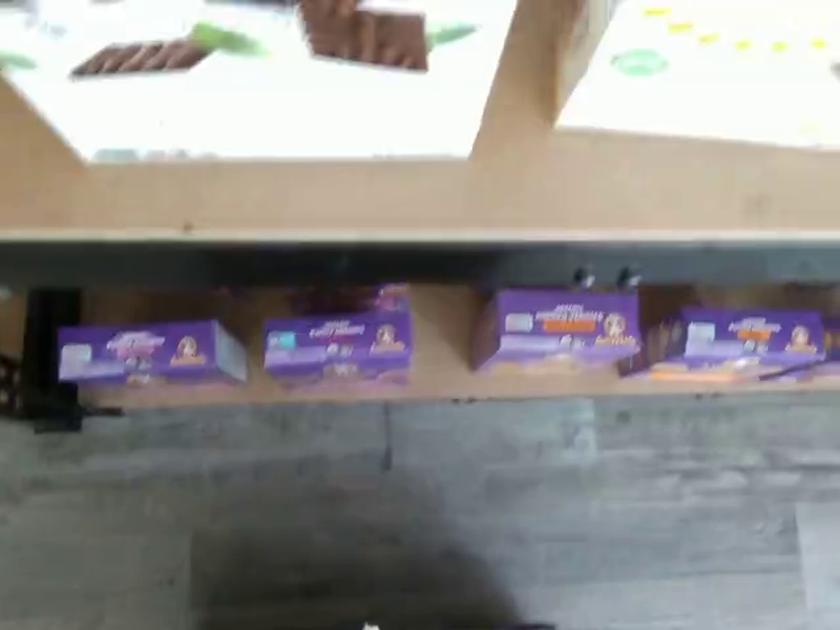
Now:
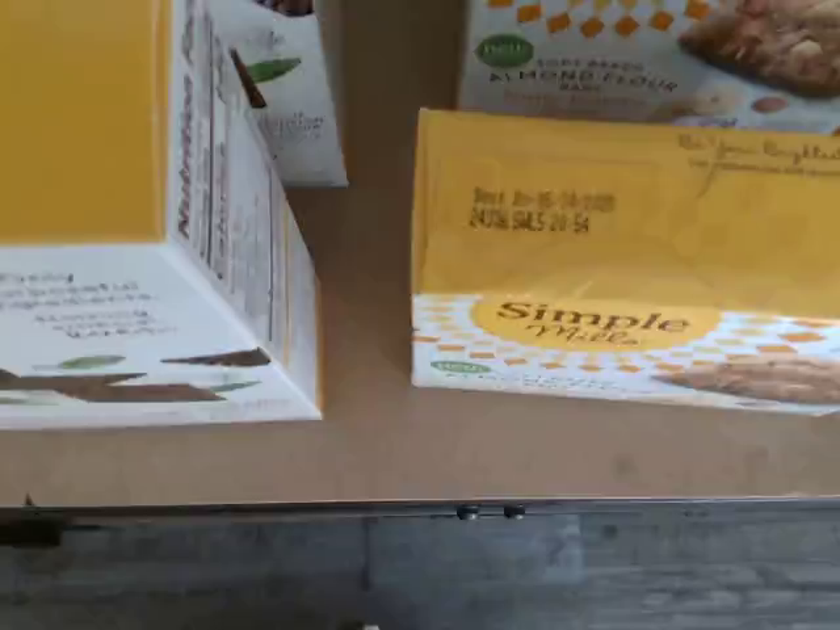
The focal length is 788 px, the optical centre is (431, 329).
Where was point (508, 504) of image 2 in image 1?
[641, 250]
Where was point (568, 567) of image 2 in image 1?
[584, 450]
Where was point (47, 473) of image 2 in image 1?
[204, 201]
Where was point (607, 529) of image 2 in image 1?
[621, 415]
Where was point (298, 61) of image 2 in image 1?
out of view
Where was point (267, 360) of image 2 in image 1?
out of view
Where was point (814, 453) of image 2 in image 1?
out of view
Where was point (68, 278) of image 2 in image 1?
out of view
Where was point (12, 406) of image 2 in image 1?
[230, 60]
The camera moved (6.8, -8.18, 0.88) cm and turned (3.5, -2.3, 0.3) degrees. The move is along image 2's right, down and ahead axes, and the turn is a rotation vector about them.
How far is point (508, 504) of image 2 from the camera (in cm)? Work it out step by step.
In image 1: (641, 250)
Lens distortion: small
Without the rotation = (641, 250) rotated by (-3.5, 2.3, -0.3) degrees = (674, 297)
Disparity in y = 297 − 504 = -207 px
Pixels from centre = 297 − 329 = -32 px
Depth = (focal length × move down − pixels from centre × move ahead) / disparity = (788 × (-8.18) − (-32) × 0.88) / (-207) = (-6445.84 − (-28.16)) / (-207) = -6417.68 / (-207) = 31.0 cm
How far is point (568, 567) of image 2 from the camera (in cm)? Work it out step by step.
In image 1: (584, 450)
Lens distortion: small
Without the rotation = (584, 450) rotated by (-3.5, 2.3, -0.3) degrees = (620, 500)
Disparity in y = 500 − 567 = -67 px
Pixels from centre = 500 − 329 = 171 px
Depth = (focal length × move down − pixels from centre × move ahead) / disparity = (788 × (-8.18) − 171 × 0.88) / (-67) = (-6445.84 − 150.48) / (-67) = -6596.32 / (-67) = 98.5 cm
